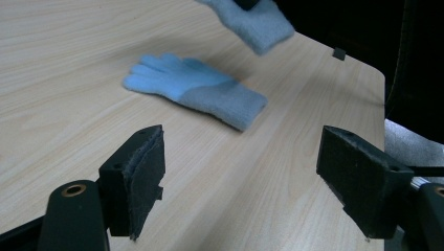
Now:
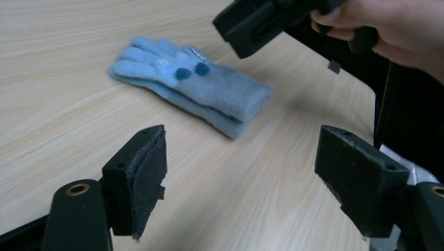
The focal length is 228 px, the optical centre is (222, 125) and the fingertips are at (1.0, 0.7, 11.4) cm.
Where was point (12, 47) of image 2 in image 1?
[39, 74]
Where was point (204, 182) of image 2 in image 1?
[217, 173]
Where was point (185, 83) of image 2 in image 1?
[191, 93]
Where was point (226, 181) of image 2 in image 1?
[238, 172]
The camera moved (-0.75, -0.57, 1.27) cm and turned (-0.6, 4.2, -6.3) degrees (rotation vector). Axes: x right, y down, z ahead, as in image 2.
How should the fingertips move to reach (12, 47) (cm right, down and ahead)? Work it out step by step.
Same point in image 1: (39, 74)
Lens distortion: small
Corrected for the turn = (39, 74) rotated by (0.6, -4.2, 6.3) degrees = (17, 46)
Shift in x = 17 - 12 = 5 px, too small to triangulate
Depth by eye: about 17.0 cm
Right of the camera: about -15.8 cm
Down from the camera: about -5.9 cm
From the fingertips = (right, down, depth) - fingertips = (-15.8, -5.9, 17.0) - (1.0, 0.7, 11.4) = (-16.8, -6.6, 5.6) cm
If I closed now, would that point be between the fingertips? no
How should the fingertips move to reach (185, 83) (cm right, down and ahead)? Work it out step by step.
Same point in image 1: (191, 93)
Lens distortion: small
Corrected for the turn = (191, 93) rotated by (0.6, -4.2, 6.3) degrees = (178, 86)
Shift in x = 178 - 185 = -7 px, too small to triangulate
Depth by eye: about 18.1 cm
Right of the camera = (x - centre x) * depth / focal length = (185 - 222) * 18.1 / 228 = -2.9 cm
Down from the camera = (y - centre y) * depth / focal length = (83 - 125) * 18.1 / 228 = -3.3 cm
From the fingertips = (right, down, depth) - fingertips = (-2.9, -3.3, 18.1) - (1.0, 0.7, 11.4) = (-3.9, -4.0, 6.7) cm
If I closed now, would that point be between the fingertips? no
